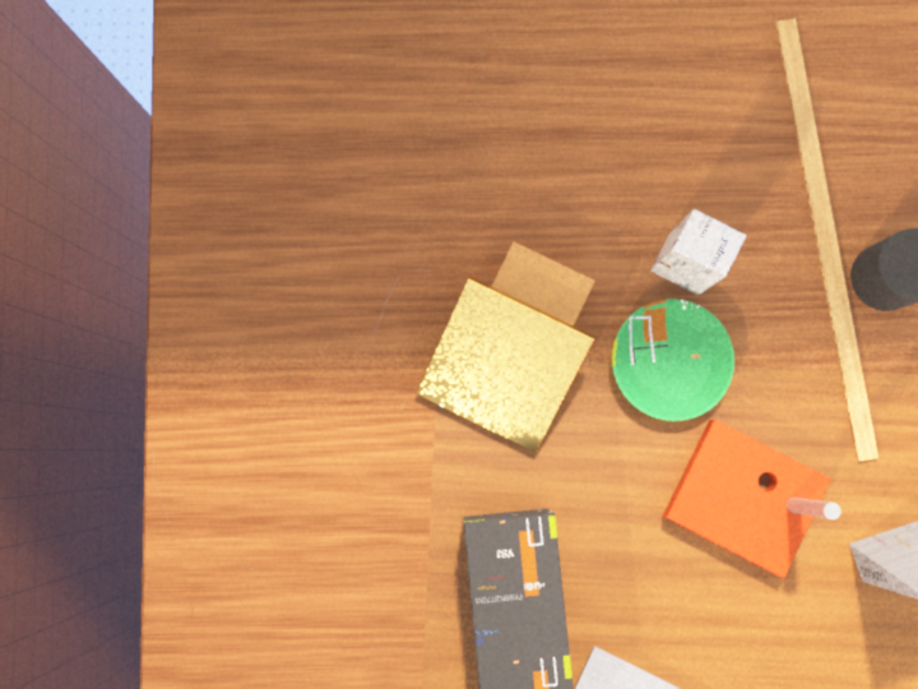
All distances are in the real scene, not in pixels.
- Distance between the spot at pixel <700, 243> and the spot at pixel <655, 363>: 3.7 inches
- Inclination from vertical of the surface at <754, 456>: 90 deg
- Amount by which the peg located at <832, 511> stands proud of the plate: 2.5 inches
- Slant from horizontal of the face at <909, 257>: 0 deg
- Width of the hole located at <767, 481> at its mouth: 0.5 inches
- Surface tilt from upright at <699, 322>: 49 deg
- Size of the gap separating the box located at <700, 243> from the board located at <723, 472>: 3.2 inches
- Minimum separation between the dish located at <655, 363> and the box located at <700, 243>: 0.3 inches
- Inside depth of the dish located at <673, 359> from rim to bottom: 0.4 inches
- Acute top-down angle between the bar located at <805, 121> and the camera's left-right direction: 82 deg
